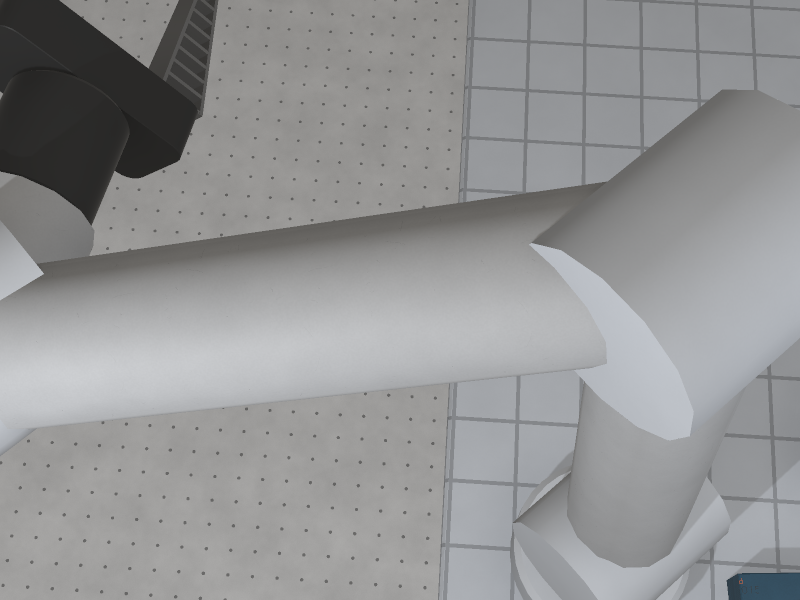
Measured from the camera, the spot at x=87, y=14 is 168 centimeters away.
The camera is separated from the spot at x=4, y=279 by 47 centimeters.
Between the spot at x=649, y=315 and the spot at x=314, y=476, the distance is 111 centimeters.
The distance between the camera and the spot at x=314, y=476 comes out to 145 centimeters.
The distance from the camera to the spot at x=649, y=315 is 38 centimeters.
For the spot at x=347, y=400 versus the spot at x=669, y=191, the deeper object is the spot at x=347, y=400.
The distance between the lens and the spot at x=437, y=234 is 43 centimeters.
